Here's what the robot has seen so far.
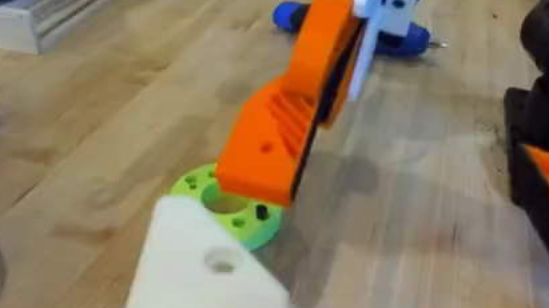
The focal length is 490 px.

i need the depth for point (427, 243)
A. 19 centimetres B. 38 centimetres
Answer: B.
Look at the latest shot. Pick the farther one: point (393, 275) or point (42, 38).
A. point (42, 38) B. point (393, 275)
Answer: A.
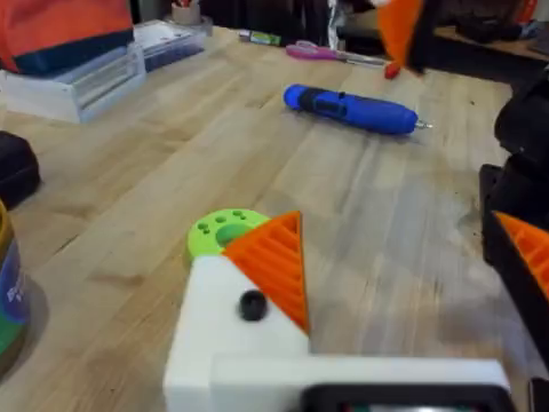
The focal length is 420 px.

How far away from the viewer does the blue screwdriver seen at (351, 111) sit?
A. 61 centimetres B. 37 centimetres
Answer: A.
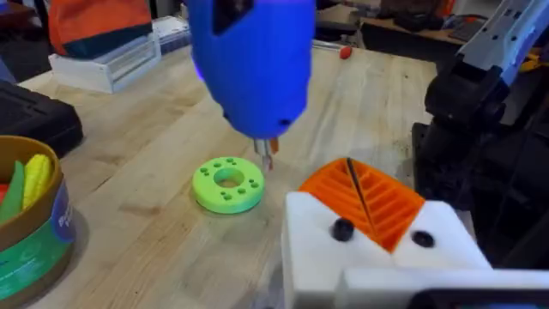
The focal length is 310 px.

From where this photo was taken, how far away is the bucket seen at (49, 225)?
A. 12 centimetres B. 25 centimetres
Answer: B.
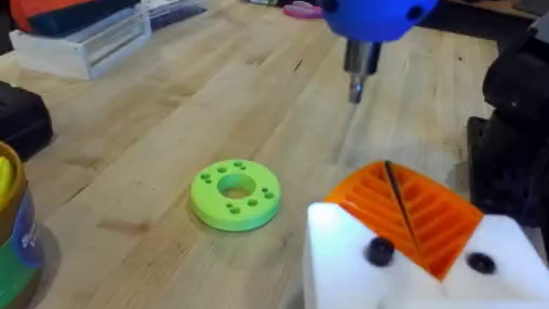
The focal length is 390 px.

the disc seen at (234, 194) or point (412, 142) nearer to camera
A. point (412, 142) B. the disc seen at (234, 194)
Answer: B.
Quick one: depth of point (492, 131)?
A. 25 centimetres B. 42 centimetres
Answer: B.
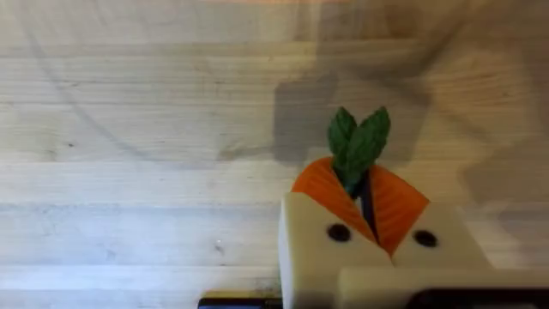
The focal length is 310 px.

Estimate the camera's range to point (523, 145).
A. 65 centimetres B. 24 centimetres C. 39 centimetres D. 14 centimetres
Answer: B.
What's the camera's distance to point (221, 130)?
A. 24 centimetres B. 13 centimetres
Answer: A.
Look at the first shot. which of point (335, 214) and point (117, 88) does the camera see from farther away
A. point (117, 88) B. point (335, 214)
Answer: A.
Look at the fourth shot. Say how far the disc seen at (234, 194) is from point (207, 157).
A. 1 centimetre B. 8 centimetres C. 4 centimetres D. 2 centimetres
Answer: B.
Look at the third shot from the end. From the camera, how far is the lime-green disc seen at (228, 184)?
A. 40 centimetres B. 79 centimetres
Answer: A.
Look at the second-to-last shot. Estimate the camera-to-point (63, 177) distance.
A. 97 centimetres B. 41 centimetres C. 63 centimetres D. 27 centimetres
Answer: B.
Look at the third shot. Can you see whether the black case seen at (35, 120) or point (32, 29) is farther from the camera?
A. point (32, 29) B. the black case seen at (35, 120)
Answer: A.
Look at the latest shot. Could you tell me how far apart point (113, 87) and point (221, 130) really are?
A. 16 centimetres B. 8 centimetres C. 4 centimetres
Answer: B.
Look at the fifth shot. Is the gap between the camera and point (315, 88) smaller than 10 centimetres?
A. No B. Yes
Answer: A.
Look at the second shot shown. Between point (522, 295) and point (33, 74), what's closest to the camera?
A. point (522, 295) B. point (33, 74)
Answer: A.
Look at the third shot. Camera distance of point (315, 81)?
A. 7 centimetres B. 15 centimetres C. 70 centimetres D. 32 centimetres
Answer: C.
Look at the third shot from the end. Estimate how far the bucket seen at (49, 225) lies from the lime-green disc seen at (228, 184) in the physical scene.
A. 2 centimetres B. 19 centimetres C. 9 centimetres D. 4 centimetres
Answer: B.
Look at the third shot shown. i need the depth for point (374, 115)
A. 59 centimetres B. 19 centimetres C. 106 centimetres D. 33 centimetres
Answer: A.
